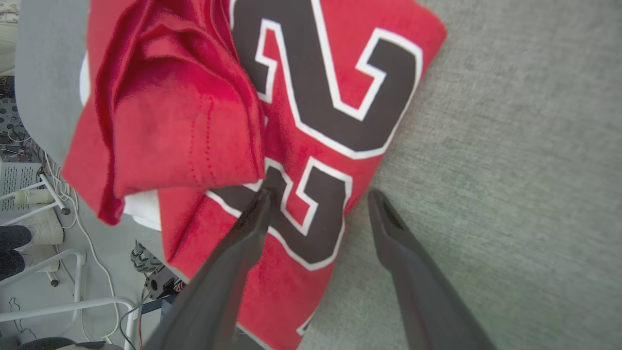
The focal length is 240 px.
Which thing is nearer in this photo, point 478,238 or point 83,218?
point 478,238

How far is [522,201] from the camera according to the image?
0.080 metres

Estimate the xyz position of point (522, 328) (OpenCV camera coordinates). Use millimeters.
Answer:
(80, 57, 84)

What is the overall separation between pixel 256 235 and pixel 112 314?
5.428ft

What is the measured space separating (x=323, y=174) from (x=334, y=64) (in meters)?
0.039

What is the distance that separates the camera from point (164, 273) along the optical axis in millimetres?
526

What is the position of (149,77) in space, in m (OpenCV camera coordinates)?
(-0.065, -0.040, 0.096)

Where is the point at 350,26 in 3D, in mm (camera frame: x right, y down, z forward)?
(14, -50, 79)

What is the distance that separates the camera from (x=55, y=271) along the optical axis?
150.2cm

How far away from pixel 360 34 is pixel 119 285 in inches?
62.98

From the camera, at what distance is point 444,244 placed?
93 mm

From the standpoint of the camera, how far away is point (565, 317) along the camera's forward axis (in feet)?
0.254

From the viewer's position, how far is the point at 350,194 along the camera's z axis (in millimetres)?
90

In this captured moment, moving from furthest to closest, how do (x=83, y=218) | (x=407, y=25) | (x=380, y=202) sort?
(x=83, y=218), (x=380, y=202), (x=407, y=25)

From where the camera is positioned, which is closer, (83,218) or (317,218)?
(317,218)

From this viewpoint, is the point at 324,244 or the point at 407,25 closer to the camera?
the point at 407,25

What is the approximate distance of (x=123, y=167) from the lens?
101 millimetres

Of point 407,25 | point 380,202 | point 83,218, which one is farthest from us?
point 83,218

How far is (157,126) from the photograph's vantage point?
94 millimetres

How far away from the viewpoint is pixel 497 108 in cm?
8.1

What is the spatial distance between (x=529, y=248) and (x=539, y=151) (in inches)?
1.34

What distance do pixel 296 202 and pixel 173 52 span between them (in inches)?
2.97

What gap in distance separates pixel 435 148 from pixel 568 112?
0.135 feet
